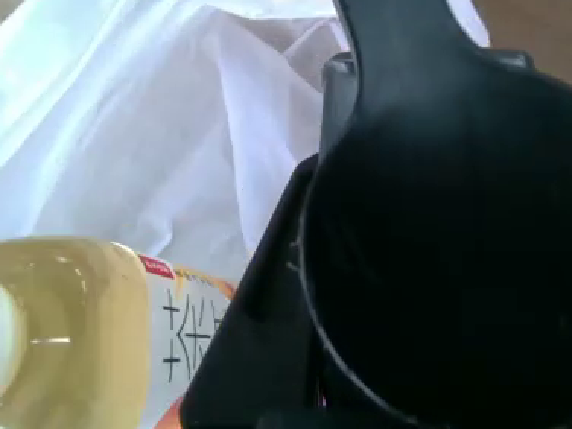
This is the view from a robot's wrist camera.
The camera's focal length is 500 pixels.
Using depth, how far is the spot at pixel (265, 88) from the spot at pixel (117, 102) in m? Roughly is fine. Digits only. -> 0.07
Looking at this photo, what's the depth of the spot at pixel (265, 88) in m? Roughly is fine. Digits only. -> 0.27
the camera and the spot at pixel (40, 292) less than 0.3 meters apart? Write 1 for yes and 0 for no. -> 1
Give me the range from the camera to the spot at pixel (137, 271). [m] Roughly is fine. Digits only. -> 0.15
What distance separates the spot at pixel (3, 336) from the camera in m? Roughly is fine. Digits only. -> 0.11
